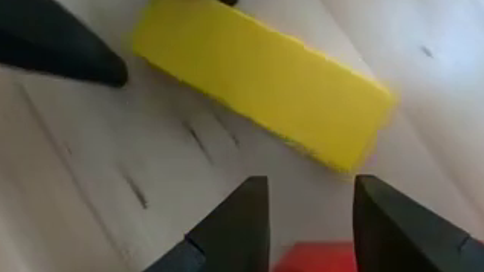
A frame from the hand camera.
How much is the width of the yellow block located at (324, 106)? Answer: 1 in
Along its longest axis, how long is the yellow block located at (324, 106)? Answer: 3 in
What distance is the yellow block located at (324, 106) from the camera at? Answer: 5 in
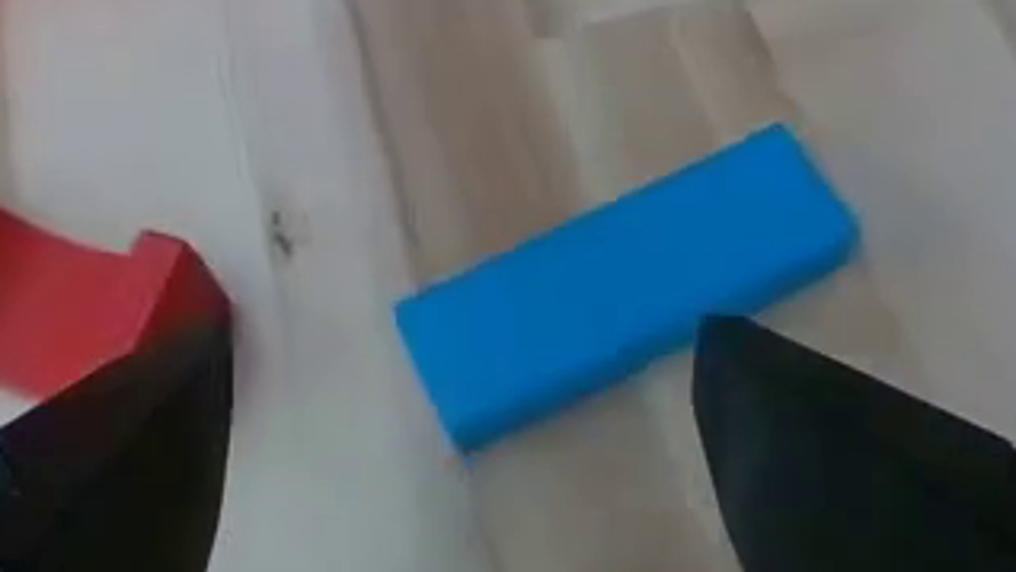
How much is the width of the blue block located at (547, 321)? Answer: 1 in
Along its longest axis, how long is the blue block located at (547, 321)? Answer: 3 in
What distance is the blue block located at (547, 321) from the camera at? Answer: 7 in
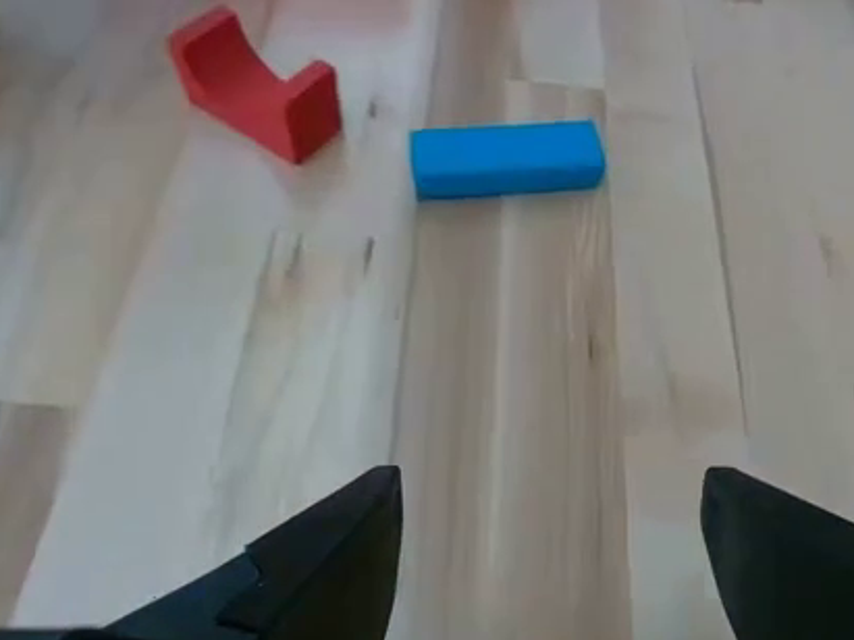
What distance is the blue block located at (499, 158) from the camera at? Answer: 10 in
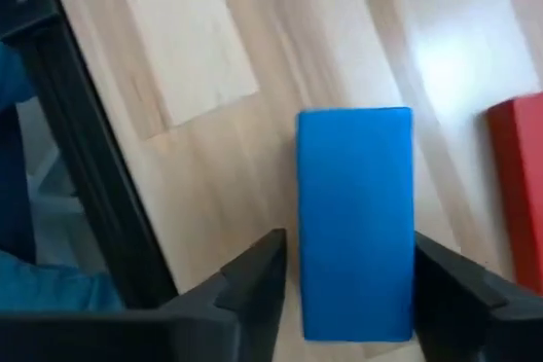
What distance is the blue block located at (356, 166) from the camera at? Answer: 3 in
